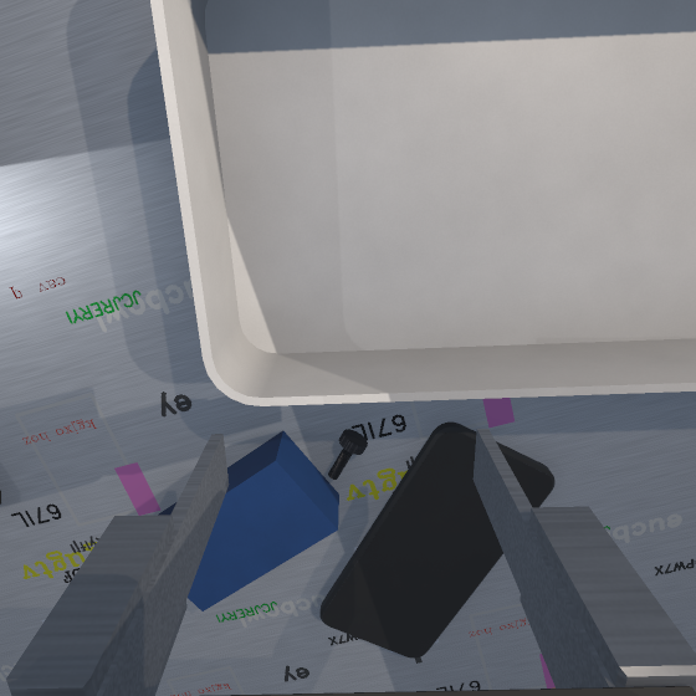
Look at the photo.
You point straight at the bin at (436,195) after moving 3.9cm to the right and 8.1cm up.
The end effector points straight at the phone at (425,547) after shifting 4.3cm to the right and 10.7cm down.
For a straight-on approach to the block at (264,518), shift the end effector 4.2cm to the left and 7.1cm down.
